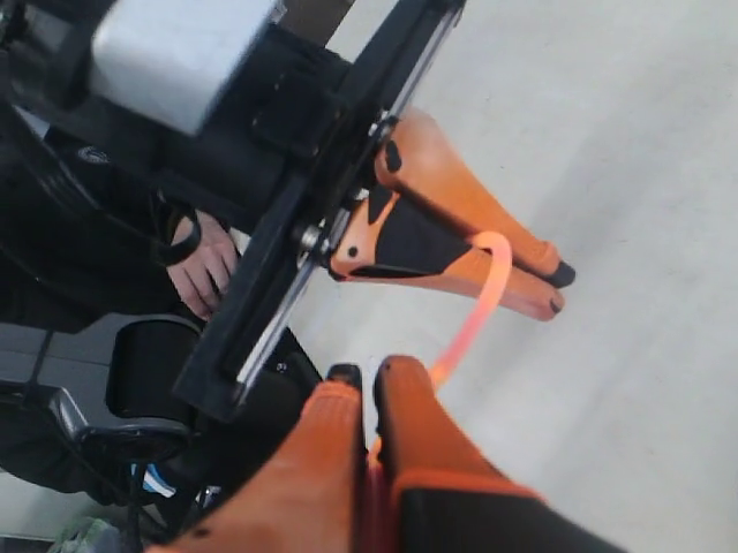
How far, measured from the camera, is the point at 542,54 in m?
0.50

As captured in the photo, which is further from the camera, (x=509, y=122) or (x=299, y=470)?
(x=509, y=122)

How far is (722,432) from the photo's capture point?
0.29m

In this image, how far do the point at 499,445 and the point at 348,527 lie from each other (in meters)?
0.33

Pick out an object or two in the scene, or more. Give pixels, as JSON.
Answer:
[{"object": "stick", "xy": [475, 317]}]

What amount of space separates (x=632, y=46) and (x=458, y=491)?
45.4 cm

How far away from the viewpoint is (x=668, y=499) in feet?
0.96

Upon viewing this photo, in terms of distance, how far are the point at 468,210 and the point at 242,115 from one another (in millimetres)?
82

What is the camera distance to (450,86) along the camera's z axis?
1.903 ft

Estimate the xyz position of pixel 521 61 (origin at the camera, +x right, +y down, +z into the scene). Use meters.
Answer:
(0.141, -0.173, 0.520)

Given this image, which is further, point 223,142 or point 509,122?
point 509,122

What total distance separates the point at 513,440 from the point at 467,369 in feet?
0.21

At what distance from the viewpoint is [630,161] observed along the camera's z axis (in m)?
0.40

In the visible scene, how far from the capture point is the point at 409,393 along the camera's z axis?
99mm

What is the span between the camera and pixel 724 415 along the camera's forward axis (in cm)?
29.2

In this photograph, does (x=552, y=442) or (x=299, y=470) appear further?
(x=552, y=442)

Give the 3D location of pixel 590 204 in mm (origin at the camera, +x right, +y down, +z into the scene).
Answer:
(158, -33, 402)

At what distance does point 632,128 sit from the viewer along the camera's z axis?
40.6 cm
